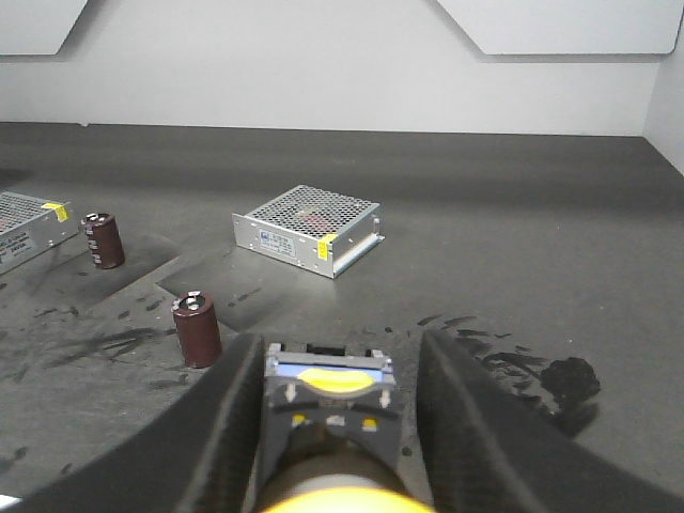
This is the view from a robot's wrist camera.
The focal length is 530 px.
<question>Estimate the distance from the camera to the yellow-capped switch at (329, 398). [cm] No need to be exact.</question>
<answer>10</answer>
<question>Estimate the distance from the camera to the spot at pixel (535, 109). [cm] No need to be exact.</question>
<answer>86</answer>
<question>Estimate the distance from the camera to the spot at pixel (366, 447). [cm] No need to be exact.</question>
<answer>10</answer>
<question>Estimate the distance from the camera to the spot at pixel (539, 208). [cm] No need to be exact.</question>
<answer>63</answer>
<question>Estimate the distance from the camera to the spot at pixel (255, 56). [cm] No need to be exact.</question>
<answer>90</answer>
